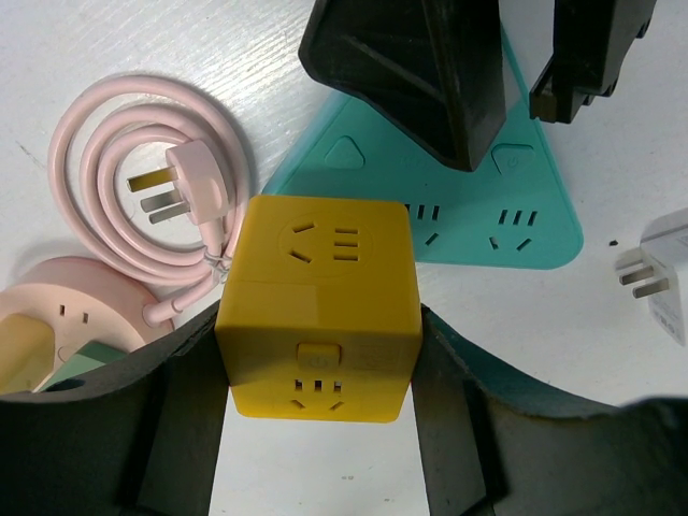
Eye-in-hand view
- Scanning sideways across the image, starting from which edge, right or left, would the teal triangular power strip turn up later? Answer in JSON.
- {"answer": "left"}
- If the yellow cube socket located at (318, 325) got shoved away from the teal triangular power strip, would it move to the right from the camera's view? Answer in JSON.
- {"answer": "no"}
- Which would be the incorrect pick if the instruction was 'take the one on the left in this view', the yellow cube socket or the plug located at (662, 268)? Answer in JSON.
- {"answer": "the plug"}
